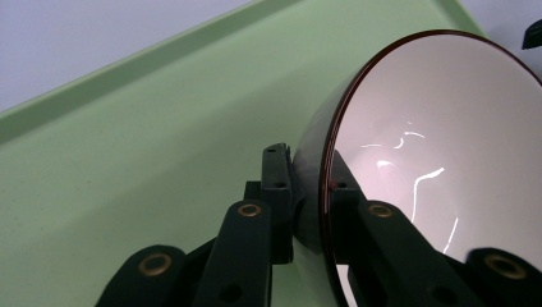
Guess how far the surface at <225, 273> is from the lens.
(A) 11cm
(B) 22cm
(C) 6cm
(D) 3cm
C
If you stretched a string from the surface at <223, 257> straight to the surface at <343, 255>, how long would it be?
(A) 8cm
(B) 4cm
B
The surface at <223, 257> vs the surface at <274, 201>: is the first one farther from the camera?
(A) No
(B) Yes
A
